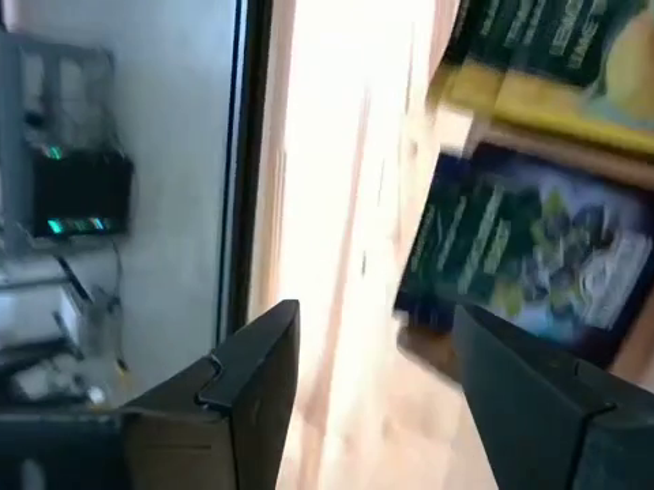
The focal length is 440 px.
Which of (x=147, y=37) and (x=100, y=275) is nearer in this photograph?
(x=147, y=37)

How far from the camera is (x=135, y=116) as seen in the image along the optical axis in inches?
96.58

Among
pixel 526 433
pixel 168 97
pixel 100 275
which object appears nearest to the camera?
pixel 526 433

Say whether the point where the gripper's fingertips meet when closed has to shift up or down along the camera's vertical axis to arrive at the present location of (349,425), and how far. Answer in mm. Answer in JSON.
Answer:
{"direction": "down", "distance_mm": 95}

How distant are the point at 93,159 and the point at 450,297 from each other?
259.2 centimetres

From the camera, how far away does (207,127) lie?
1983 millimetres

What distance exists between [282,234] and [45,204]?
95.99 inches

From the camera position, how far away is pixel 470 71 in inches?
5.06

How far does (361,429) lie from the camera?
10.70 inches

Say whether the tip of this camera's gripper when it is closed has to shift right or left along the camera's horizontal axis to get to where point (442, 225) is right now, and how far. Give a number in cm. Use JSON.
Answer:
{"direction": "right", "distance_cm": 2.5}

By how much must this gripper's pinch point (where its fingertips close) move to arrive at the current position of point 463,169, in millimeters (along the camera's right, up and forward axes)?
(30, 44, 33)

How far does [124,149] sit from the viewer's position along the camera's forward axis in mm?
2589

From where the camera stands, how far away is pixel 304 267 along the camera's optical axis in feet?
0.977

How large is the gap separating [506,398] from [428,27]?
0.637 ft

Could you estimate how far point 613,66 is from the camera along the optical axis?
0.120 meters

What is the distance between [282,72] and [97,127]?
2.826 m

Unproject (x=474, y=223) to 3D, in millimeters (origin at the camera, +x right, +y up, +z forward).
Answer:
(49, 7, 145)

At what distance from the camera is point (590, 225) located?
13.3 centimetres

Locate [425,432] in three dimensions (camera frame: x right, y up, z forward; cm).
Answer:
(5.4, -10.2, 23.7)

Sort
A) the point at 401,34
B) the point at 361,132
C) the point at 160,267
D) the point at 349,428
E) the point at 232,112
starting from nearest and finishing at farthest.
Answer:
the point at 401,34, the point at 361,132, the point at 349,428, the point at 232,112, the point at 160,267

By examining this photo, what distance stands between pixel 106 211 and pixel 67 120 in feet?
1.917

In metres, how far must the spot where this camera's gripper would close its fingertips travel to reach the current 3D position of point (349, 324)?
0.166

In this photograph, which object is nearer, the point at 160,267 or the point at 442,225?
the point at 442,225

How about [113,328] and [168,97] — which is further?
[113,328]

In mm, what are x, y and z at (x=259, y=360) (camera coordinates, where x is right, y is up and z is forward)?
(-11, -19, 73)

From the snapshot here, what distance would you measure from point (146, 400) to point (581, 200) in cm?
13.0

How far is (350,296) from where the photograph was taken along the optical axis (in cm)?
26.9
